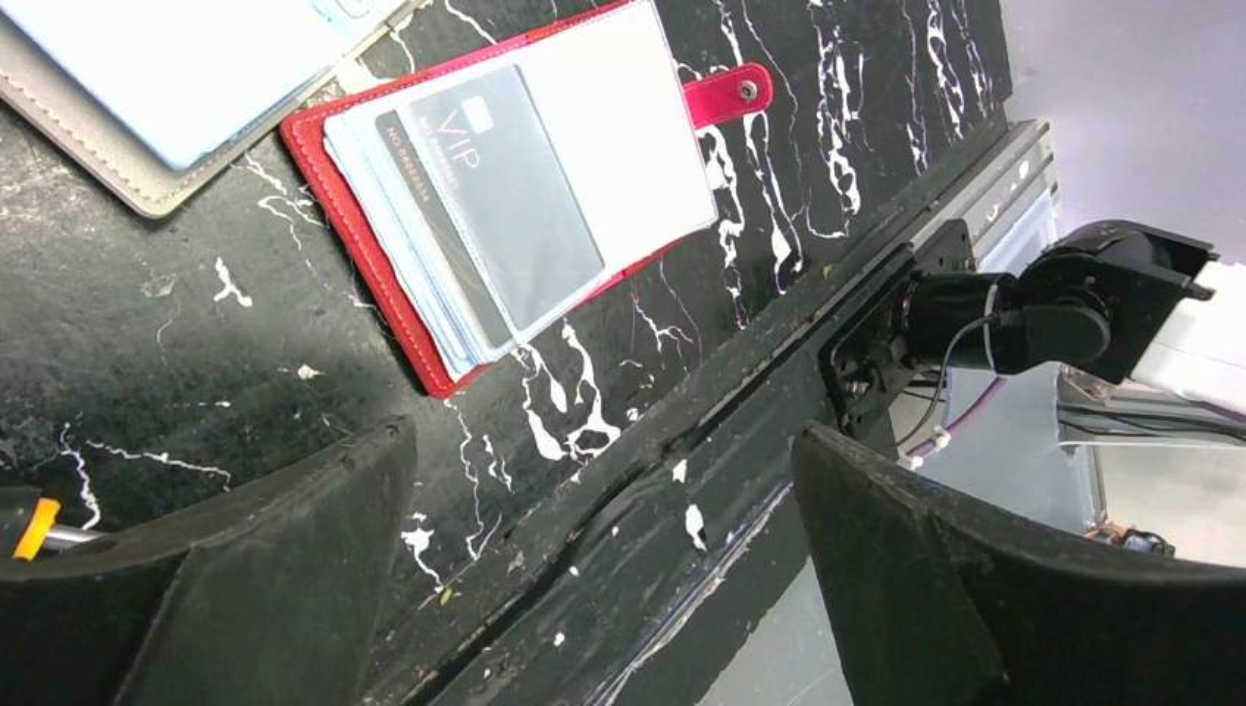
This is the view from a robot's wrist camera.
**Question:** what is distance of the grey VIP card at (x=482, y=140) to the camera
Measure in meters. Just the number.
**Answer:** 0.22

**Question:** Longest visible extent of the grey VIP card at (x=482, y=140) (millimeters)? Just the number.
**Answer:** 85

